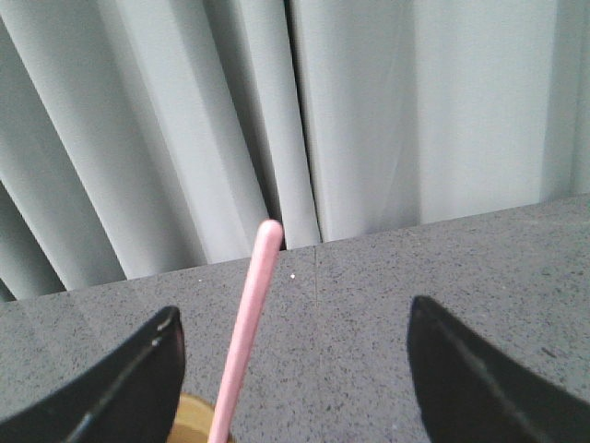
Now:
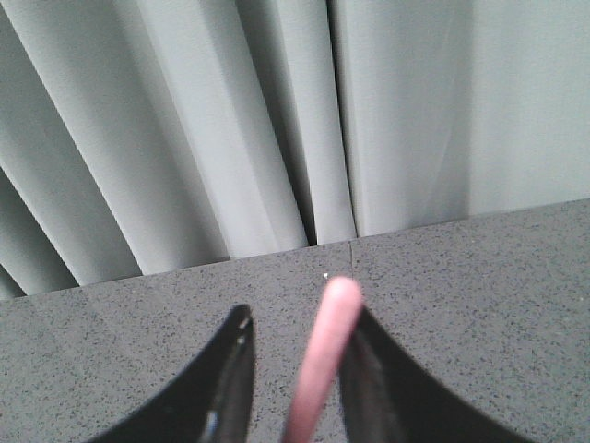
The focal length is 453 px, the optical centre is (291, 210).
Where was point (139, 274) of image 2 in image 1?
[124, 278]
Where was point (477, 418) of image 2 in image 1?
on the gripper
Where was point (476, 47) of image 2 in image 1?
[417, 77]
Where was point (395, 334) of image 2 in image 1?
[348, 321]
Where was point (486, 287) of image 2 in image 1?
[427, 280]
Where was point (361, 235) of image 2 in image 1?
[325, 241]
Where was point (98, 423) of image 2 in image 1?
hidden
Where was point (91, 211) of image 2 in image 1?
[80, 221]
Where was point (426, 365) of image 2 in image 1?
[373, 343]
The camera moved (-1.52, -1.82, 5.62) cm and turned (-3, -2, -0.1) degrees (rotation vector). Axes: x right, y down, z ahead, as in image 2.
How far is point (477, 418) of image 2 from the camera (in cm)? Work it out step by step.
In image 1: it moves with the camera, so can't triangulate
Depth ≈ 6.4 cm
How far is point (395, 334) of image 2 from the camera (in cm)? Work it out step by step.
In image 1: (348, 321)
Lens distortion: small
Without the rotation = (348, 321) rotated by (3, 2, 0.1) degrees = (363, 297)
Disparity in y = 297 − 334 = -37 px
Pixels from centre = 297 − 210 = 87 px
Depth = (focal length × move down − pixels from centre × move ahead) / disparity = (453 × (-1.82) − 87 × 5.62) / (-37) = (-824.46 − 488.94) / (-37) = -1313.4 / (-37) = 35.5 cm
